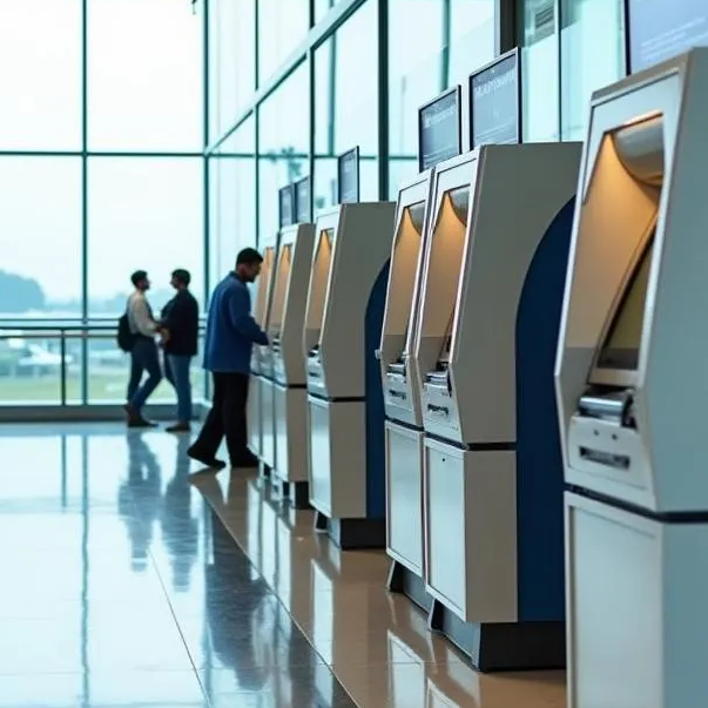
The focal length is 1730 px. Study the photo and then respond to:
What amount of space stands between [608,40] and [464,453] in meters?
1.44

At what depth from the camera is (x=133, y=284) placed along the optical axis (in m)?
17.1

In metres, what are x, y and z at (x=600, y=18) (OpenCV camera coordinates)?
(0.81, -1.10, 5.70)

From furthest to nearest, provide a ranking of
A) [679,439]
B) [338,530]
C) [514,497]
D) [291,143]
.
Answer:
[291,143], [338,530], [514,497], [679,439]

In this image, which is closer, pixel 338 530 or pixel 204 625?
pixel 204 625

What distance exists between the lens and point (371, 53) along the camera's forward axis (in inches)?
364

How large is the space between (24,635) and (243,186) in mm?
9400

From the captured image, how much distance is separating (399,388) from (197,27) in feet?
42.0

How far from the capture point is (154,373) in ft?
53.1

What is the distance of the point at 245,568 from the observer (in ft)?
24.4

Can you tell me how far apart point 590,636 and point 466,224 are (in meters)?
1.96

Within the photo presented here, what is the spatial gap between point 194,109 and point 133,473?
754 cm

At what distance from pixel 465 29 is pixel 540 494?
2797 millimetres

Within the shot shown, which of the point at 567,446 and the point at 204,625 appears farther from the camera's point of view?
the point at 204,625

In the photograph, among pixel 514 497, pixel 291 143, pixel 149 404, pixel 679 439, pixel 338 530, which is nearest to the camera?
pixel 679 439

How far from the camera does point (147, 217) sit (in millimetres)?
18343

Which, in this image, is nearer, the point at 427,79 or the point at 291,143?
the point at 427,79

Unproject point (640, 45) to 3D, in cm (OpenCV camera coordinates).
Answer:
(79, -85, 478)

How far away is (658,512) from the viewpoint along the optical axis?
342 cm

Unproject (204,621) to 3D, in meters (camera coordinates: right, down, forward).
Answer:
(-0.53, 0.95, 6.18)

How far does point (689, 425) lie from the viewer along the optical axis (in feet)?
11.2

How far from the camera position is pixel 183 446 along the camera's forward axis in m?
13.7

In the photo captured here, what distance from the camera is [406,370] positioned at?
19.5ft
